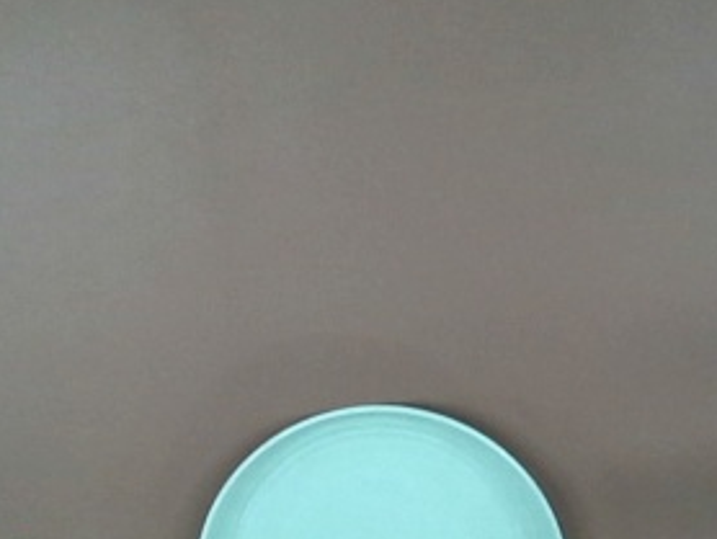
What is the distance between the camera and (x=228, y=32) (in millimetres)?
524

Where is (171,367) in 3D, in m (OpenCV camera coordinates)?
(-0.101, 0.053, 0.537)

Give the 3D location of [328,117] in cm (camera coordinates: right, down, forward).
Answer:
(-1.5, -7.7, 52.3)

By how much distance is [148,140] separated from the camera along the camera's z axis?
20.86 inches

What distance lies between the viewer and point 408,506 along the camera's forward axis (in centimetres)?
53.0

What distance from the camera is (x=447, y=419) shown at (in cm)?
50.5

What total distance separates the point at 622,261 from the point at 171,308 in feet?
0.78

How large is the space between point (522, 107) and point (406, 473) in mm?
200

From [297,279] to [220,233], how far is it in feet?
0.15

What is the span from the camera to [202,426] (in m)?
0.54

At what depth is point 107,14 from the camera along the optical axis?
52.7cm

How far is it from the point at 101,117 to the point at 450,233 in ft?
0.63

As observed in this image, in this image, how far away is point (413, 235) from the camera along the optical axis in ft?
1.72

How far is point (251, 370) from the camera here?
0.53 metres

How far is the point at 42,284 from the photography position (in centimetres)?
53.9

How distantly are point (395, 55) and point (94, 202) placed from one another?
17.5 centimetres

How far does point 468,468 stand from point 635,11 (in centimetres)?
24.8

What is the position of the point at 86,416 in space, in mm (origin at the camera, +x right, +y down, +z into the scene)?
(-149, 81, 542)
